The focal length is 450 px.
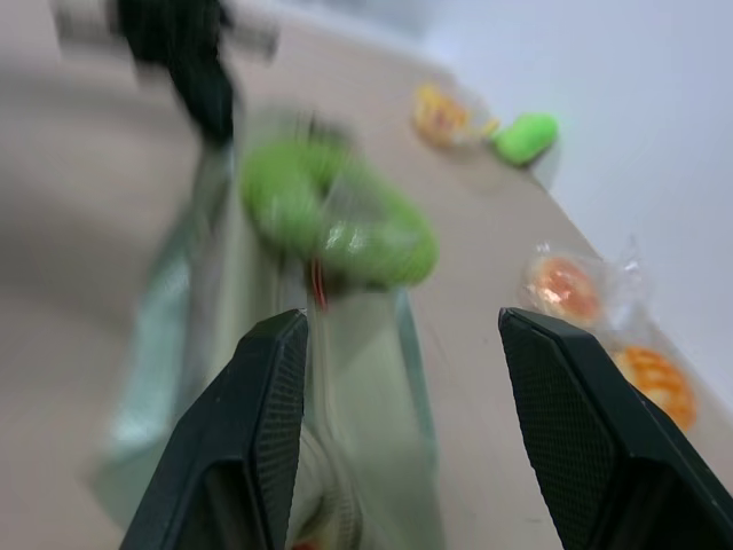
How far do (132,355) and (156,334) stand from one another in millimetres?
59

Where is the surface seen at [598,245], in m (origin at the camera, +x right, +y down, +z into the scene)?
(0.335, -0.044, 0.642)

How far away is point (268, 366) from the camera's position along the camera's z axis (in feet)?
0.242

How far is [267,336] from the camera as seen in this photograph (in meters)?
0.082

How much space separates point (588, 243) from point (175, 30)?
0.600 meters

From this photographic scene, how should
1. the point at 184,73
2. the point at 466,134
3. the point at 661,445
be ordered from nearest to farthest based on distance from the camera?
the point at 661,445 < the point at 184,73 < the point at 466,134

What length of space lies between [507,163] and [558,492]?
715mm

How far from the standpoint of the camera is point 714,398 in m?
0.511

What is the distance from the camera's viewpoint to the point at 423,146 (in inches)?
24.79

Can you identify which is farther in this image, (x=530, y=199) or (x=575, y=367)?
(x=530, y=199)

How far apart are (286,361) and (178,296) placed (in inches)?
6.69

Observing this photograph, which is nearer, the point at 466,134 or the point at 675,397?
the point at 675,397

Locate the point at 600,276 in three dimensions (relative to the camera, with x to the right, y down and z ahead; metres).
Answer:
(0.274, 0.000, 0.520)

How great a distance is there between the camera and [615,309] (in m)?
0.500

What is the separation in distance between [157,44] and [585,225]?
605 mm

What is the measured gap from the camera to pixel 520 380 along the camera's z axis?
9.4 cm

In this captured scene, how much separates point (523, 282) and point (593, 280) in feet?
0.269

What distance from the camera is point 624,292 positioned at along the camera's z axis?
514 millimetres

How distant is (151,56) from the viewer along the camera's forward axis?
0.803 feet

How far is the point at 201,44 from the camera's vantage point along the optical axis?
0.798 feet

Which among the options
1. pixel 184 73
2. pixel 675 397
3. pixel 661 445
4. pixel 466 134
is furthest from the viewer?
pixel 466 134

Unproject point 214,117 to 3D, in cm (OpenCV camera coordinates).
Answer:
(-7.8, -8.3, 23.3)

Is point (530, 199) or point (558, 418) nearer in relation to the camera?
point (558, 418)
